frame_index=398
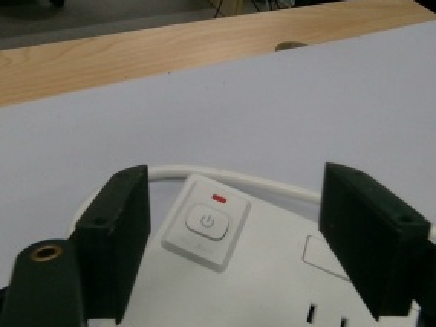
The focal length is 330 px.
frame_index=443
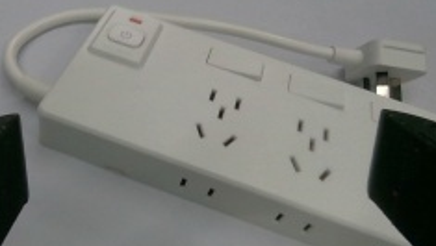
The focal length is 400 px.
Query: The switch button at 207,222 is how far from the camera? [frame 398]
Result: 14.3 cm
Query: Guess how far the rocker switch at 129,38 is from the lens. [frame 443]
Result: 19.8 cm
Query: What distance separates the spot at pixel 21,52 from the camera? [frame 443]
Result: 20.7 cm
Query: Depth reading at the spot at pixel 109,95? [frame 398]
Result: 22.3 cm
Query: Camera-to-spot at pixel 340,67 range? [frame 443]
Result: 27.5 cm
